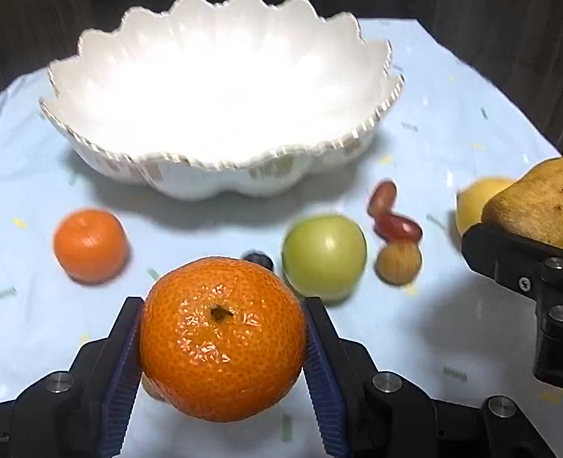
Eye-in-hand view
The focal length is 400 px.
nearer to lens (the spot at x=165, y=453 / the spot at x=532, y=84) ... the spot at x=165, y=453
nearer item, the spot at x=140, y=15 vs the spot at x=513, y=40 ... the spot at x=140, y=15
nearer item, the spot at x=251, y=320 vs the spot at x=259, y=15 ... the spot at x=251, y=320
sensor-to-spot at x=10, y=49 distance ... 47.5 centimeters
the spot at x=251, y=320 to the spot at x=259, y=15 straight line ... 37.8 centimeters
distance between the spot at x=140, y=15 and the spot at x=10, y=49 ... 31.0 centimeters
